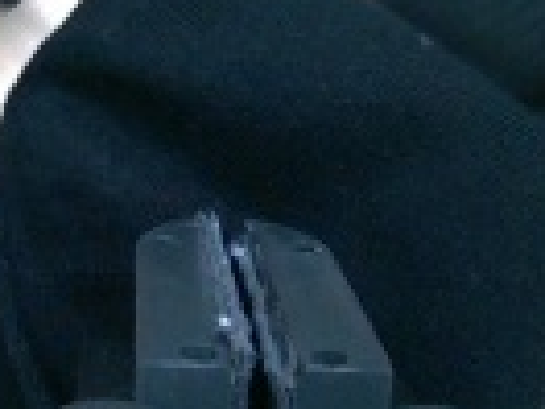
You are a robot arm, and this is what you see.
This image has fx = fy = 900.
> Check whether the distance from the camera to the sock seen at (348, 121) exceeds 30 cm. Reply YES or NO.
NO
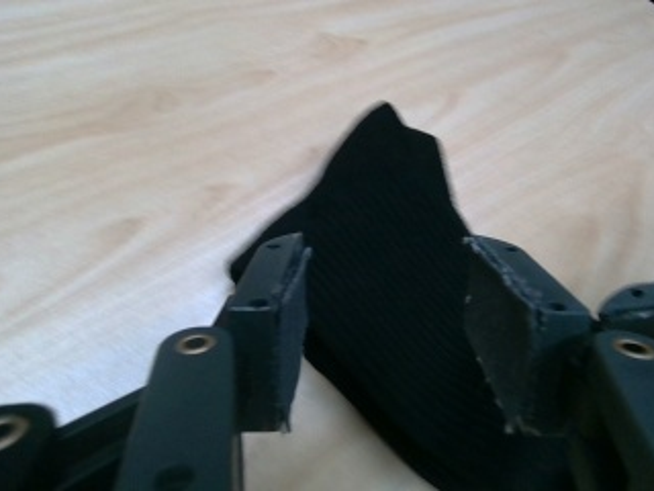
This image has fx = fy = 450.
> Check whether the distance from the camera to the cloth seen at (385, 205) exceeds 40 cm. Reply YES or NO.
NO
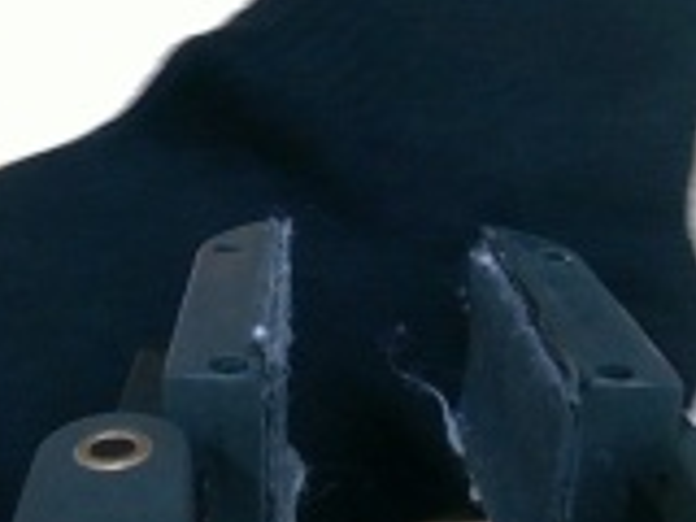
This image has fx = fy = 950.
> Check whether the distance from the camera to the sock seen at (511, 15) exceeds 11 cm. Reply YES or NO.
YES
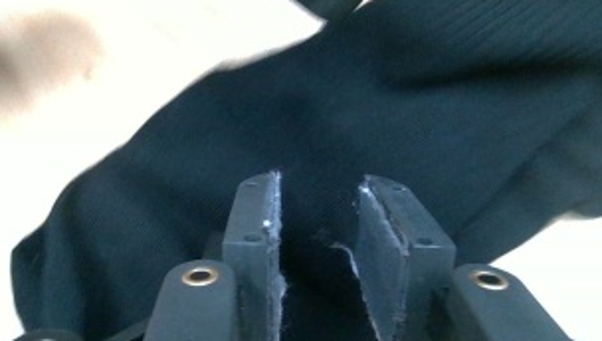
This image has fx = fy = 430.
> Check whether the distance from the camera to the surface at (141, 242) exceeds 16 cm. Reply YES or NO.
NO
